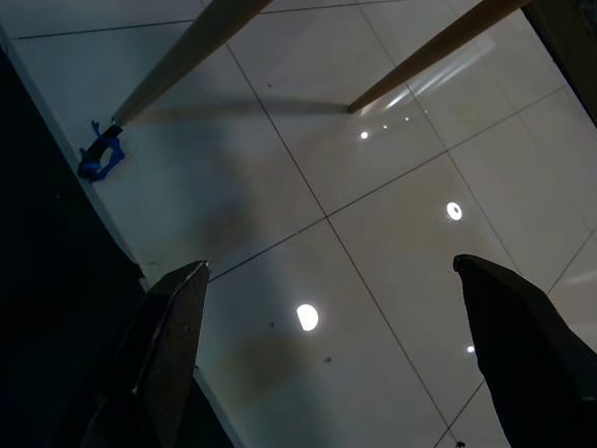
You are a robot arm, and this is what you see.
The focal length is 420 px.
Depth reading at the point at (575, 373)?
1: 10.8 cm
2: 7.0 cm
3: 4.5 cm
2
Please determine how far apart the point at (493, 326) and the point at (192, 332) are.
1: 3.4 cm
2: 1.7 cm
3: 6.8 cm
3
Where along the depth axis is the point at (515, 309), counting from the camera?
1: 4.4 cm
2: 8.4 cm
2
